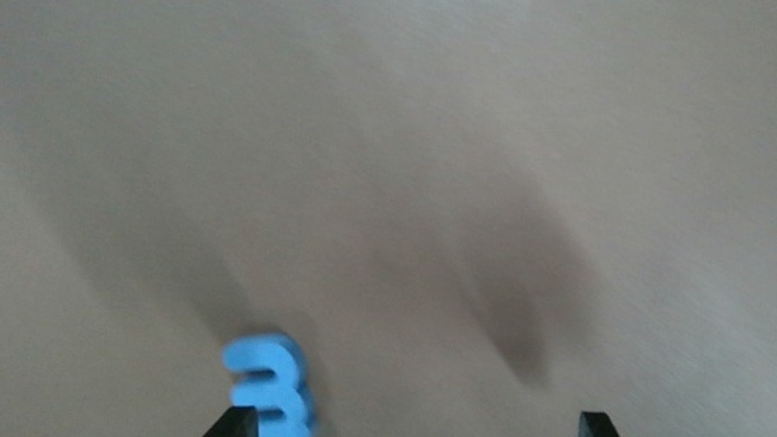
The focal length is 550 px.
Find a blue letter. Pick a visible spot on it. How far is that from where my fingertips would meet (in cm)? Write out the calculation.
Where the fingertips would meet: pixel (419, 436), depth: about 16.4 cm
Blue letter: pixel (269, 391), depth: about 17.9 cm
Forward = object depth - fingertip depth = 17.9 - 16.4 = 1.5 cm
Right of the fingertips: about -5.1 cm
Down from the fingertips: about -0.9 cm
Total distance = sqrt(forward^2 + right^2 + down^2) = sqrt(1.5^2 + (-5.1)^2 + (-0.9)^2) = 5.4 cm
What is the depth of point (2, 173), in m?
0.181
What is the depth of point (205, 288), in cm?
18.2
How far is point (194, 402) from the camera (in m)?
0.190
